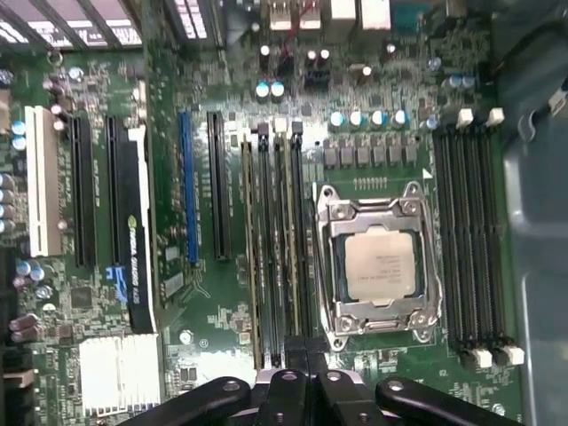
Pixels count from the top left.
(1) At what distance from the camera does point x=460, y=192 appear (mm)?
Solution: 226 millimetres
(2) At what distance from the camera does point x=69, y=406 appear (mm)?
Solution: 208 millimetres
(3) At what distance from the camera does point x=530, y=350 appear (mm)?
Solution: 220 millimetres
(4) At what distance from the camera does point x=310, y=119 appear (mm)?
Solution: 224 millimetres
(5) At what distance from the camera does point x=75, y=107 appear (mm)?
Solution: 214 millimetres
(6) At what distance from the camera does point x=100, y=92 appear (mm)?
Solution: 216 millimetres
(7) Please report the distance between the lens and point x=36, y=126. Report lengths in mm.
Solution: 198 millimetres
